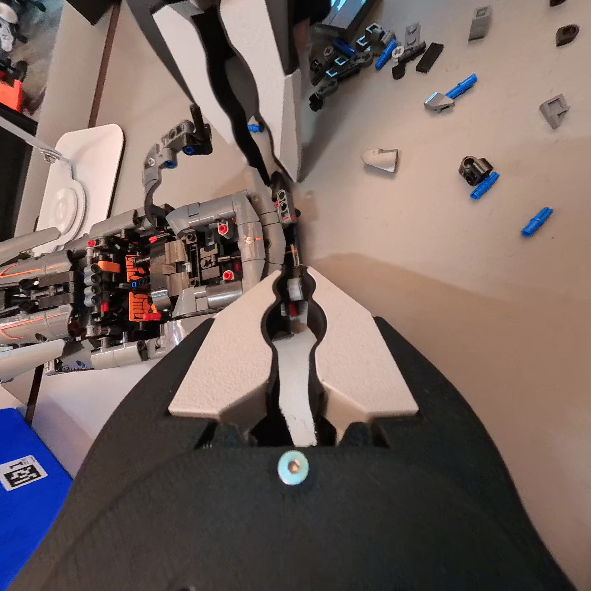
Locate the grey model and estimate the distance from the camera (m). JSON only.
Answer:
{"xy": [179, 265], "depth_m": 0.178}

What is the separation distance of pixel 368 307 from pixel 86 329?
21.2cm

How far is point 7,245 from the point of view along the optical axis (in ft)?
0.661

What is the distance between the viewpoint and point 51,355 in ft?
0.600

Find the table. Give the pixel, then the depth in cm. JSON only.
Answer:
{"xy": [448, 319], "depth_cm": 14.0}

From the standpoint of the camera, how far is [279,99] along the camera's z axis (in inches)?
5.36

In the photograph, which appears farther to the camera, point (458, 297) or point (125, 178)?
point (125, 178)

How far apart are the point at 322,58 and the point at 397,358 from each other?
22.9 cm

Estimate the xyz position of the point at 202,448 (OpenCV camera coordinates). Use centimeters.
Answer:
(-2.2, 3.5, 5.8)

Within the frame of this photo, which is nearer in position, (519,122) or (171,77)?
(519,122)

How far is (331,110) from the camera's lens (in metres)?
0.183

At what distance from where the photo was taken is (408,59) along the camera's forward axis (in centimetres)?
16.1

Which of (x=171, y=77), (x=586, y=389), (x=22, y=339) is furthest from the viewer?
(x=171, y=77)

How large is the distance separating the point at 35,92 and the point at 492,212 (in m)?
3.691

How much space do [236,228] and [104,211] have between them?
8.89 inches

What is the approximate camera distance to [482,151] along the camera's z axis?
5.53 inches

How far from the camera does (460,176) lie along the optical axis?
0.144 meters

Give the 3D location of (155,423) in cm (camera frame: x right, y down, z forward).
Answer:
(-3.4, 3.1, 6.1)

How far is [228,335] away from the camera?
0.086m
